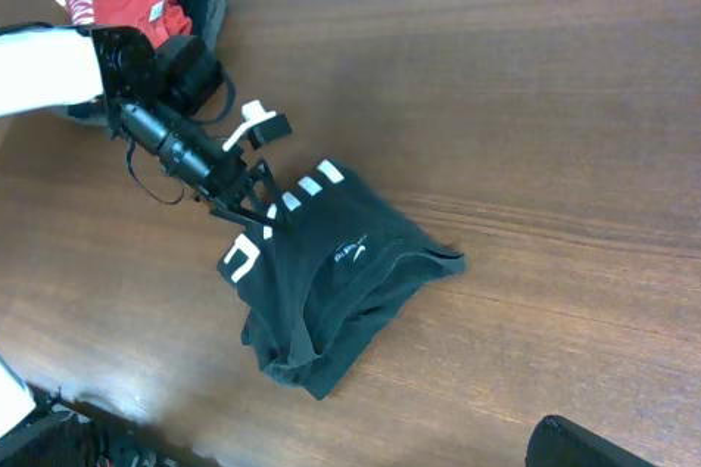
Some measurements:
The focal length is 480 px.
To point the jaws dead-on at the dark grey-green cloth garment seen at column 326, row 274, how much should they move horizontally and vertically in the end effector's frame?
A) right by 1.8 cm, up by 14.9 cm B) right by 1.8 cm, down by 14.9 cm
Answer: B
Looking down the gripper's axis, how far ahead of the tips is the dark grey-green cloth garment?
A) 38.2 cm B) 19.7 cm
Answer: A
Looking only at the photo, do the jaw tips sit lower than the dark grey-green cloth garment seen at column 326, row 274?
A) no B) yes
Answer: B
